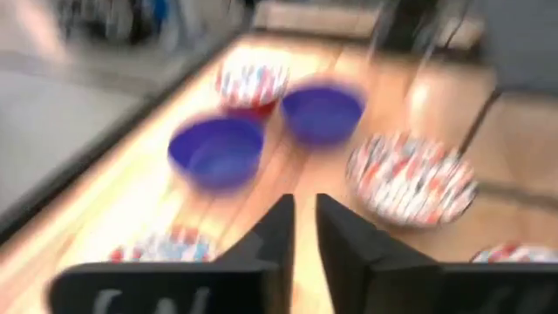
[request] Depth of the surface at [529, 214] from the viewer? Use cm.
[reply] 30.2 centimeters
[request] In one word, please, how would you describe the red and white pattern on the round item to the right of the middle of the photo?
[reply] Mottled
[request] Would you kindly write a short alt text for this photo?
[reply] A blurry view from above a gripper shows bowls and round patterned items on a wooden surface.
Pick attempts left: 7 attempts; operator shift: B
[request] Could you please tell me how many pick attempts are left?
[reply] There are 7 attempts left.
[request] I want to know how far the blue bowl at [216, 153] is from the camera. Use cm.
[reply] 38.9 centimeters
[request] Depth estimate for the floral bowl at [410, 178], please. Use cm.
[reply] 32.7 centimeters
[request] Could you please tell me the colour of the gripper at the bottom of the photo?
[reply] The gripper looks black.
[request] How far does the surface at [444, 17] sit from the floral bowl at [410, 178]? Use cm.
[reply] 42.1 centimeters
